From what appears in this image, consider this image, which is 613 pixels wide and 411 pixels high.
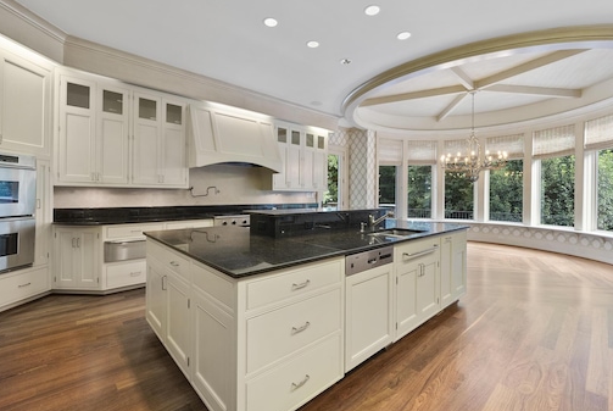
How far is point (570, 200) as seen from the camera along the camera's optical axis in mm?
5883

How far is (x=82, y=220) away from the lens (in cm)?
348

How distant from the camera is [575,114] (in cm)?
549

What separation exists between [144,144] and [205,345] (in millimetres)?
3138

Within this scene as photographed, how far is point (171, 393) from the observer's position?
1801 millimetres

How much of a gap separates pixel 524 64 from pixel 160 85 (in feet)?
16.9

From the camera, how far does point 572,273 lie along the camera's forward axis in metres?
4.50

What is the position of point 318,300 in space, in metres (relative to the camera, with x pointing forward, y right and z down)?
(1.67, 0.07, 0.53)

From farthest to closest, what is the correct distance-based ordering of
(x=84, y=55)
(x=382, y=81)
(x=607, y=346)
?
(x=382, y=81)
(x=84, y=55)
(x=607, y=346)

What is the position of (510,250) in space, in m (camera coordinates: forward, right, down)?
(6.19, 4.23, 0.92)

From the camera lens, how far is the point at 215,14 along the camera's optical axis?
8.97 ft

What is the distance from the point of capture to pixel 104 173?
11.5 ft

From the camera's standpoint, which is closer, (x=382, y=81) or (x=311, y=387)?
(x=311, y=387)

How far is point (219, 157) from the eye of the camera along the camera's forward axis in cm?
431

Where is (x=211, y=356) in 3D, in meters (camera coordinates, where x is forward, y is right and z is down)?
(1.55, -0.49, 0.78)

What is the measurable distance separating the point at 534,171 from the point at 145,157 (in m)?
7.54

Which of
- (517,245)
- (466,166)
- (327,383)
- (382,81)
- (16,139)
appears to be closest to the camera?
(327,383)

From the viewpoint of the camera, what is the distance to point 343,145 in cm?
712

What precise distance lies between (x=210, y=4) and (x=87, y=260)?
302cm

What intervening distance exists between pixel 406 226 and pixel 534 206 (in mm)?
5030

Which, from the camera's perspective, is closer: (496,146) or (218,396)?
(218,396)

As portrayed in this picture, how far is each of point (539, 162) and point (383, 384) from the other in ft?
22.0

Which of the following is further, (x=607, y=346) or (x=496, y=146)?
(x=496, y=146)
